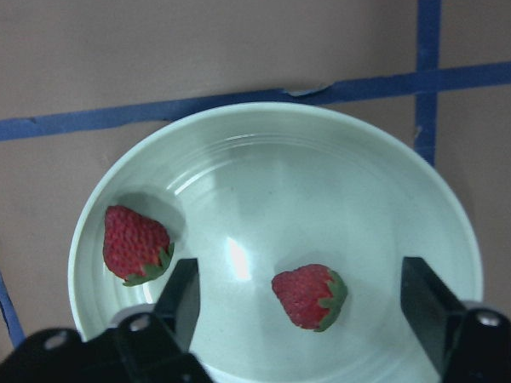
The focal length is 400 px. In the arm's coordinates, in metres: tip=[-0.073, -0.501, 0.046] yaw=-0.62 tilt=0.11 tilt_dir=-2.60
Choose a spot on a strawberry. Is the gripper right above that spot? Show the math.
Strawberry: pixel (137, 251)
Where the gripper would land: (300, 229)
Error right in the picture ≈ -0.076 m
Error up in the picture ≈ -0.002 m
Picture right, in the arm's axes = (cos(yaw), sin(yaw)) = (cos(-0.62), sin(-0.62)) = (0.814, -0.581)
Picture up, in the arm's axes = (-sin(yaw), cos(yaw)) = (0.581, 0.814)
Move = error right * picture right + error up * picture up = -0.076 * (0.814, -0.581) + (-0.002) * (0.581, 0.814) = (-0.063, 0.043) m
Goal = tip + move = (-0.073, -0.501) + (-0.063, 0.043) = (-0.136, -0.458) m
Length of the move = sqrt((-0.063)^2 + 0.043^2) = 0.076 m
Lined up (within 0.02 m)? 0.076 >= 0.02, so no
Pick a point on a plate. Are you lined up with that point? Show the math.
Plate: pixel (261, 191)
Where the gripper would land: (300, 229)
Error right in the picture ≈ -0.019 m
Error up in the picture ≈ 0.021 m
Picture right, in the arm's axes = (cos(yaw), sin(yaw)) = (cos(-0.62), sin(-0.62)) = (0.814, -0.581)
Picture up, in the arm's axes = (-sin(yaw), cos(yaw)) = (0.581, 0.814)
Move = error right * picture right + error up * picture up = -0.019 * (0.814, -0.581) + 0.021 * (0.581, 0.814) = (-0.003, 0.028) m
Goal = tip + move = (-0.073, -0.501) + (-0.003, 0.028) = (-0.076, -0.473) m
Length of the move = sqrt((-0.003)^2 + 0.028^2) = 0.028 m
Lined up (within 0.02 m)? 0.028 >= 0.02, so no
